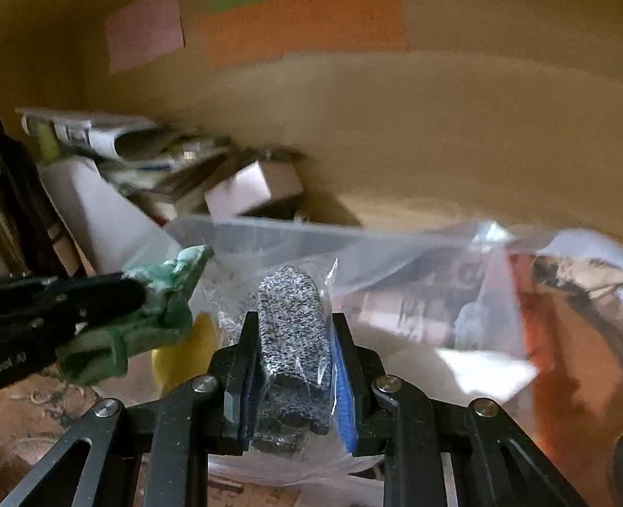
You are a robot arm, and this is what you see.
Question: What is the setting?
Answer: It is a cluttered space with a brown back wall that has pieces of colored paper stuck on it.

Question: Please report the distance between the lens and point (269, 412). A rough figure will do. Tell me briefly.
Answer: Roughly 103 mm from the viewpoint.

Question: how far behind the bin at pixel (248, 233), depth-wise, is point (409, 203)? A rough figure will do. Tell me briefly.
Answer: Close to 49 mm.

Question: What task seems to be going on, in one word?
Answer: Sorting

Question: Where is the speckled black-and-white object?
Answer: It is in clear plastic wrapping between the black gripper's jaws, in front of the translucent bin.

